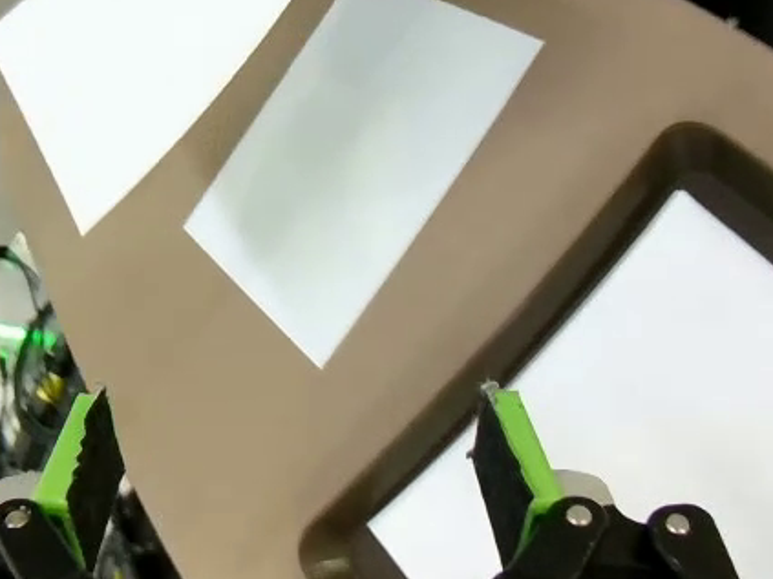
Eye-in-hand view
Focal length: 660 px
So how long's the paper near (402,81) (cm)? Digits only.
29.6
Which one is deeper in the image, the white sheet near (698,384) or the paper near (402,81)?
paper
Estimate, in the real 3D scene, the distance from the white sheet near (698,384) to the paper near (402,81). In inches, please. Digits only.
12.7
